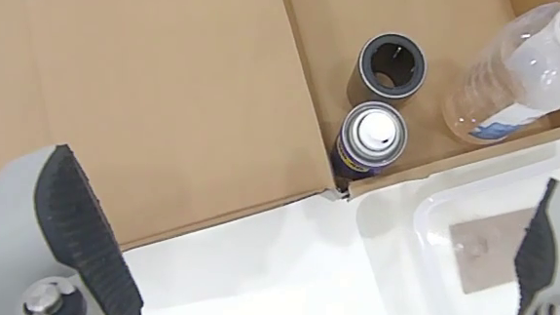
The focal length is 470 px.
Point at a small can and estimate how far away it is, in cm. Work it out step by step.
Pixel: (369, 141)
Endpoints: (344, 120), (388, 165)
Apparent size = √((388 − 344)² + (165 − 120)²) = 63 px
True size ≈ 4.1 cm
Depth = focal length × true size ÷ apparent size = 470 × 4.1 ÷ 63 = 30.6 cm
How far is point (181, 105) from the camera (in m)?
0.349
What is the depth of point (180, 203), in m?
0.340
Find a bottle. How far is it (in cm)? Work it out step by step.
Pixel: (542, 63)
Endpoints: (513, 20), (559, 108)
Apparent size = √((559 − 513)² + (108 − 20)²) = 99 px
True size ≈ 6.1 cm
Depth = focal length × true size ÷ apparent size = 470 × 6.1 ÷ 99 = 29.0 cm
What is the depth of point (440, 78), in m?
0.417
